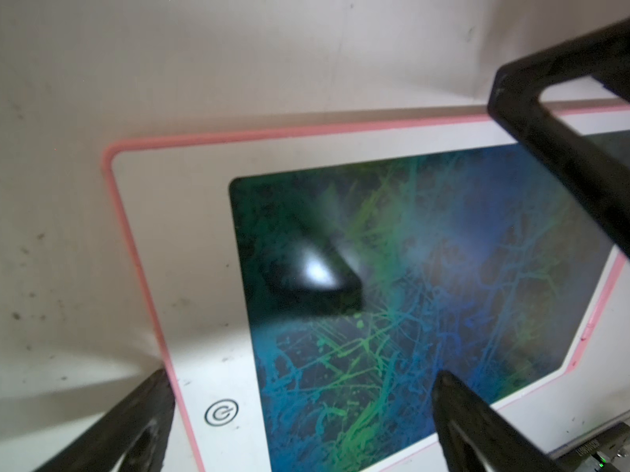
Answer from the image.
Question: What is the true 3D distance from point (490,210) to point (32,179)?
Answer: 15.2 cm

Question: Please compare point (490,210) and point (328,250) and say which is nearer to the camera.
Answer: Point (328,250)

Question: From the camera, how far is point (256,341)?
Answer: 9.8 cm

Question: Estimate the distance from the camera to point (473,208).
Answer: 11.1 cm

Question: How far off is point (32,179) from whoever took this picture?
Answer: 6.0 cm

Question: 3 cm: is point (152,196) farther than that from the camera? Write 1 for yes and 0 for no.
Answer: 1

